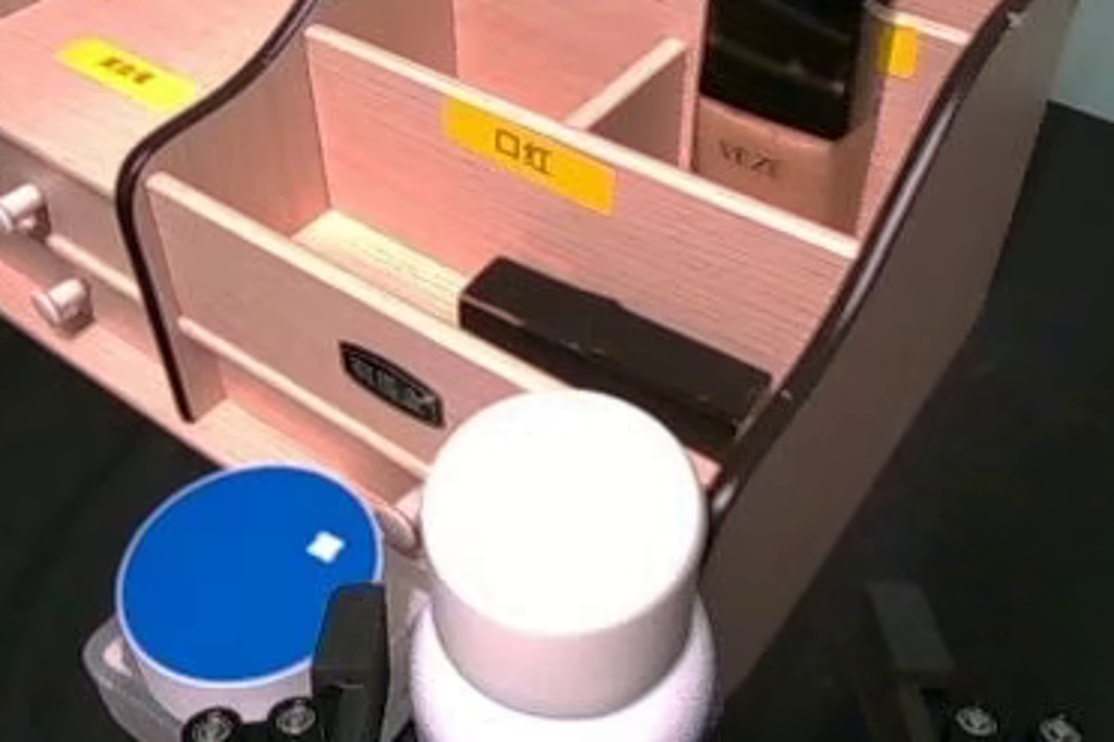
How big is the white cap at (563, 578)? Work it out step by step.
Real size ~ 4.0 cm
Opposite edges: (563, 392), (563, 716)
Apparent size = 716 - 392 = 324 px
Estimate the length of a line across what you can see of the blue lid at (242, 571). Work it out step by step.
Real size ~ 5.1 cm
Opposite edges: (159, 669), (325, 475)
Apparent size = sqrt((325 - 159)**2 + (669 - 475)**2) = 255 px
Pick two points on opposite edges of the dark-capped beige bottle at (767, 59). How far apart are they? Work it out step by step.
Real size ~ 3.9 cm
Opposite edges: (704, 49), (876, 78)
Apparent size = sqrt((876 - 704)**2 + (78 - 49)**2) = 174 px
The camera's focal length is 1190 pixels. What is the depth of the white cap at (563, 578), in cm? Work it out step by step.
Distance from the camera = focal length * real size / apparent size = 1190 * 4.0 / 324 = 14.7 cm
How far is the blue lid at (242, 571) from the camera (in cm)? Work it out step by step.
Distance from the camera = focal length * real size / apparent size = 1190 * 5.1 / 255 = 23.8 cm
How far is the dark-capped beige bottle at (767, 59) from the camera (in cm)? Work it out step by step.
Distance from the camera = focal length * real size / apparent size = 1190 * 3.9 / 174 = 26.7 cm
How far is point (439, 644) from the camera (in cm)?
15.8
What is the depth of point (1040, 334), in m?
0.370
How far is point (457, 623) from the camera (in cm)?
14.4
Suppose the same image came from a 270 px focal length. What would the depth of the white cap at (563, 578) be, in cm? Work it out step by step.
Distance from the camera = focal length * real size / apparent size = 270 * 4.0 / 324 = 3.3 cm
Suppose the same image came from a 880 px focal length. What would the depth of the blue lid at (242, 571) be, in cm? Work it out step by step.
Distance from the camera = focal length * real size / apparent size = 880 * 5.1 / 255 = 17.6 cm
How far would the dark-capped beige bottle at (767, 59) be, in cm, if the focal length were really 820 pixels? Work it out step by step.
Distance from the camera = focal length * real size / apparent size = 820 * 3.9 / 174 = 18.4 cm
